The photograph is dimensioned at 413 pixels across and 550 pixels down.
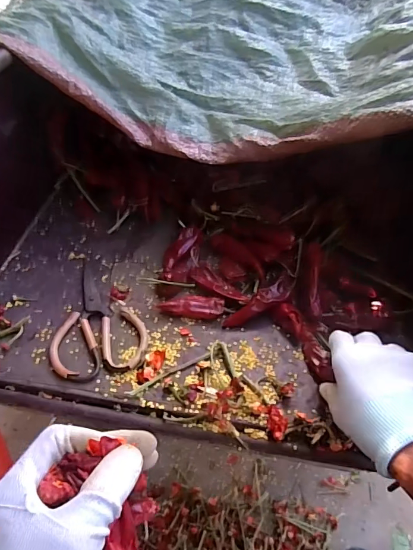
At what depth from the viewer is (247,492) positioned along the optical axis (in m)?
0.732

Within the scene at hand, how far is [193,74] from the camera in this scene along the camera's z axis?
0.610m

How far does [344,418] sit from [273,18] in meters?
0.586

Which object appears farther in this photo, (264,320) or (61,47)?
(61,47)

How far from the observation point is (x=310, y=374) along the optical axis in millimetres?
452

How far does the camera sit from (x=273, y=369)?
1.495 ft

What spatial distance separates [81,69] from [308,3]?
358 millimetres

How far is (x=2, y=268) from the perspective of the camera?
1.852ft

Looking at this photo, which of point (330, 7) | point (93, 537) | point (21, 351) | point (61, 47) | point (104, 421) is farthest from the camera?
point (330, 7)

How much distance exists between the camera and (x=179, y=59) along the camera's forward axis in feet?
2.050

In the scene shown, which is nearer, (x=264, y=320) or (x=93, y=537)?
(x=93, y=537)

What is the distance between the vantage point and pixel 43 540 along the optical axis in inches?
7.86

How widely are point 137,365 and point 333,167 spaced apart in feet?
1.431

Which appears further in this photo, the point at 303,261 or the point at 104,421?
the point at 303,261

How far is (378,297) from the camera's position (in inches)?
19.17

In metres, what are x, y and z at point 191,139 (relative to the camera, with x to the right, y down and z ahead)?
(-0.021, -0.174, 0.547)

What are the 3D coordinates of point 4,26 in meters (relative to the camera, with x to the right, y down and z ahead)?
(-0.265, -0.324, 0.554)

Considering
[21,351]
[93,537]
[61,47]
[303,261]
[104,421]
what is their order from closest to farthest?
[93,537], [104,421], [21,351], [303,261], [61,47]

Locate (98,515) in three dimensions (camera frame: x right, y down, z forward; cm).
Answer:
(-5.7, 12.7, 20.5)

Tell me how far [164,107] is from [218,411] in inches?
15.48

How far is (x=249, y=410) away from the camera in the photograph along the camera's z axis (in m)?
0.409

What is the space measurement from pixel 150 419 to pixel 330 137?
35.6 cm

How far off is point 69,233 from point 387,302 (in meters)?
0.449
